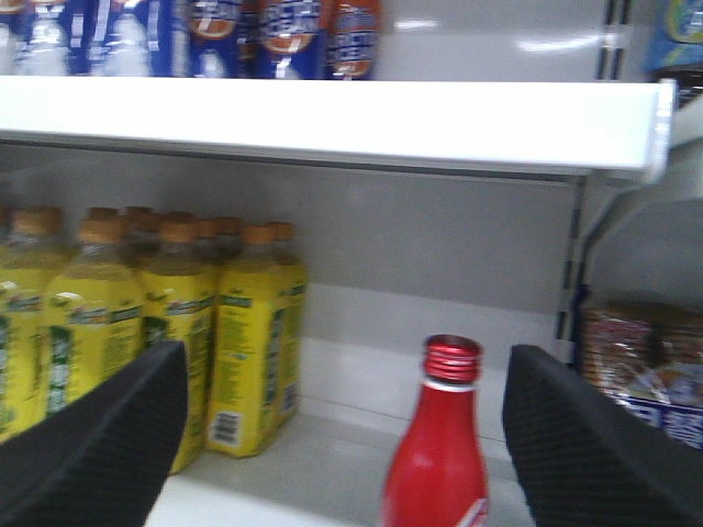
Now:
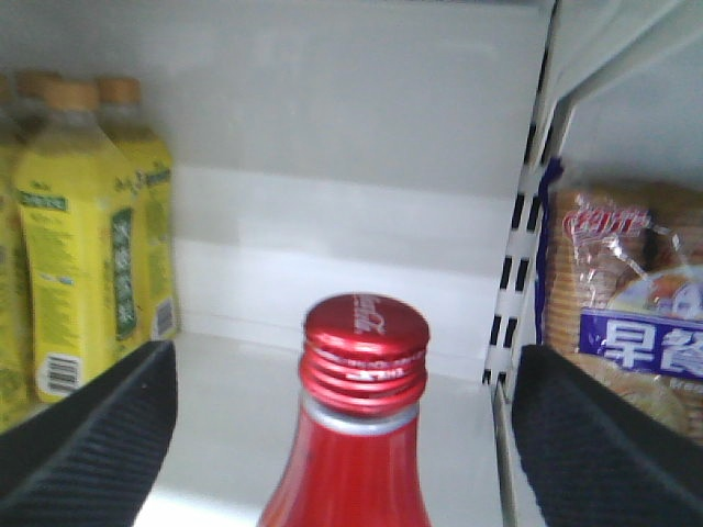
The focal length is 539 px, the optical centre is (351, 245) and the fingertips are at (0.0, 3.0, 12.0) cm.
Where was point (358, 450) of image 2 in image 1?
[447, 399]
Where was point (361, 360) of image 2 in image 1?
[451, 355]
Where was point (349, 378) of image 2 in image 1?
[445, 363]
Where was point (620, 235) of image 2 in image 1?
[629, 340]
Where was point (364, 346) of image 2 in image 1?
[452, 349]
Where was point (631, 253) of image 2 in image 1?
[638, 353]
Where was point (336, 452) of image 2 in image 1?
[437, 399]
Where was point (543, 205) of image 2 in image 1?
[576, 319]
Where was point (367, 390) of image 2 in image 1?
[452, 369]
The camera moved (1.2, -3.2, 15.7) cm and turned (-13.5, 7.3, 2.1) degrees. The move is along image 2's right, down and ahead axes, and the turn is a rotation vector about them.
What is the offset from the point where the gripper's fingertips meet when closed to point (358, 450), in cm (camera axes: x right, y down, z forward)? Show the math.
In image 1: (447, 399)
Lens distortion: small
With the camera's turn undone = (447, 399) rotated by (13.5, -7.3, -2.1) degrees = (378, 264)
Shift in y = 264 - 450 = -186 px
Pixels from centre = 264 - 245 = 19 px
Depth = (focal length * move down - pixels from centre * move ahead) / shift = (539 * (-3.2) - 19 * 15.7) / (-186) = (-1724.8 - 298.3) / (-186) = -2023.1 / (-186) = 10.9 cm
Right of the camera = (x - centre x) * depth / focal length = (358 - 351) * 10.9 / 539 = 0.1 cm
Down from the camera = (y - centre y) * depth / focal length = (450 - 245) * 10.9 / 539 = 4.1 cm
From the fingertips = (right, down, depth) - fingertips = (0.1, 4.1, 10.9) - (0.0, 3.0, 12.0) = (0.1, 1.1, -1.1) cm
If I closed now, would that point be between the fingertips? yes
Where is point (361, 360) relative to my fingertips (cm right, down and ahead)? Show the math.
In image 1: (451, 355)
Lens distortion: small
With the camera's turn undone = (451, 355) rotated by (13.5, -7.3, -2.1) degrees = (381, 223)
Shift in y = 223 - 360 = -137 px
Pixels from centre = 223 - 245 = -22 px
Depth = (focal length * move down - pixels from centre * move ahead) / shift = (539 * (-3.2) - (-22) * 15.7) / (-137) = (-1724.8 - (-345.4)) / (-137) = -1379.4 / (-137) = 10.1 cm
Right of the camera = (x - centre x) * depth / focal length = (361 - 351) * 10.1 / 539 = 0.2 cm
Down from the camera = (y - centre y) * depth / focal length = (360 - 245) * 10.1 / 539 = 2.2 cm
From the fingertips = (right, down, depth) - fingertips = (0.2, 2.2, 10.1) - (0.0, 3.0, 12.0) = (0.2, -0.8, -1.9) cm
If I closed now, would that point be between the fingertips? maybe
